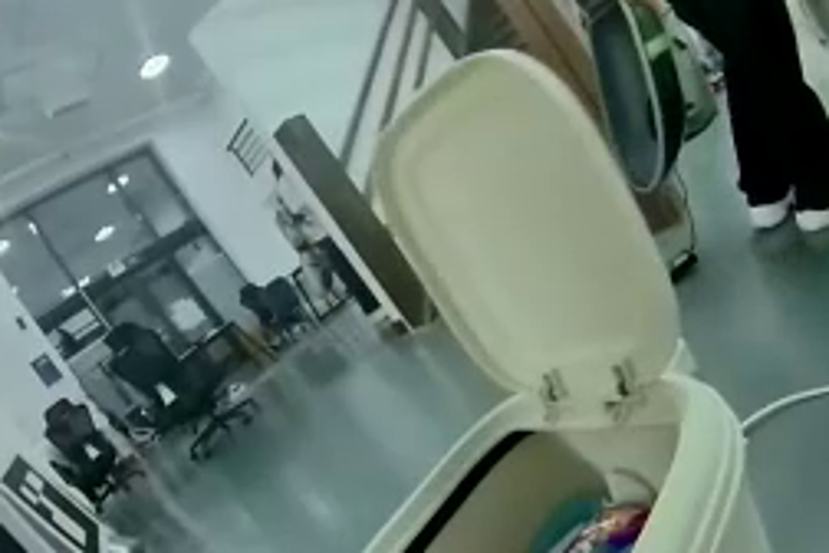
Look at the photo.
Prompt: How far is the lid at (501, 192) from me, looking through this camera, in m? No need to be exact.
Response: 0.32 meters.

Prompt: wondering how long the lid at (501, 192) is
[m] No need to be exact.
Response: 0.24 meters.

